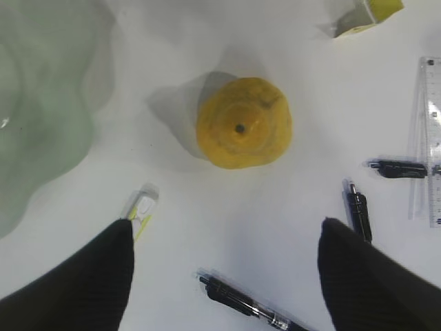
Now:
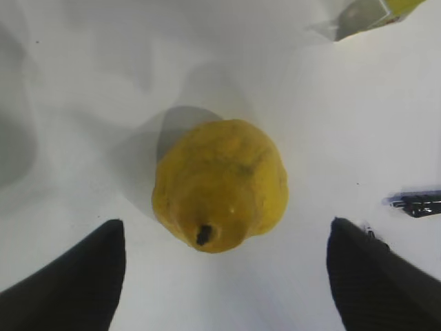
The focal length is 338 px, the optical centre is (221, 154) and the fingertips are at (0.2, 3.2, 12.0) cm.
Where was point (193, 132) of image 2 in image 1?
[229, 84]
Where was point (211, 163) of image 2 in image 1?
[243, 98]
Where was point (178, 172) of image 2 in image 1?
[219, 103]
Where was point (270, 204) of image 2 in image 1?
[279, 133]
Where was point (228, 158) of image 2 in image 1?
[254, 97]
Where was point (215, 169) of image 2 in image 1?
[246, 100]
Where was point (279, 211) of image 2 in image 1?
[285, 143]
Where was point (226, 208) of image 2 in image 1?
[254, 119]
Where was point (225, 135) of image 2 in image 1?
[253, 84]
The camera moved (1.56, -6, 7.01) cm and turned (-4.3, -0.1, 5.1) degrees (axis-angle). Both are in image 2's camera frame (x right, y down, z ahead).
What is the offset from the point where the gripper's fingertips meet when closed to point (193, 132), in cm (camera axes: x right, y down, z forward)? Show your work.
Match in image 1: (229, 84)
Lens distortion: small
Without the rotation = (229, 84) rotated by (4.3, 0.1, -5.1) degrees = (222, 57)
Disparity in y = 57 - 132 = -75 px
Pixels from centre = 57 - 154 = -97 px
Depth = (focal length × move down - pixels from centre × move ahead) / disparity = (338 × (-6) - (-97) × 7.01) / (-75) = (-2028 - (-679.97)) / (-75) = -1348.03 / (-75) = 18.0 cm
Right of the camera = (x - centre x) × depth / focal length = (193 - 221) × 18.0 / 338 = -1.5 cm
Down from the camera = (y - centre y) × depth / focal length = (132 - 154) × 18.0 / 338 = -1.2 cm
From the fingertips = (right, down, depth) - fingertips = (-1.5, -1.2, 18.0) - (0.2, 3.2, 12.0) = (-1.7, -4.4, 6.0) cm
Between the fingers? no
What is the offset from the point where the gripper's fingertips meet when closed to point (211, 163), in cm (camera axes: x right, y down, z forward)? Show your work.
Match in image 1: (243, 98)
Lens distortion: small
Without the rotation = (243, 98) rotated by (4.3, 0.1, -5.1) degrees = (238, 70)
Disparity in y = 70 - 163 = -93 px
Pixels from centre = 70 - 154 = -84 px
Depth = (focal length × move down - pixels from centre × move ahead) / disparity = (338 × (-6) - (-84) × 7.01) / (-93) = (-2028 - (-588.84)) / (-93) = -1439.16 / (-93) = 15.5 cm
Right of the camera = (x - centre x) × depth / focal length = (211 - 221) × 15.5 / 338 = -0.5 cm
Down from the camera = (y - centre y) × depth / focal length = (163 - 154) × 15.5 / 338 = 0.4 cm
From the fingertips = (right, down, depth) - fingertips = (-0.5, 0.4, 15.5) - (0.2, 3.2, 12.0) = (-0.7, -2.8, 3.5) cm
Between the fingers? no
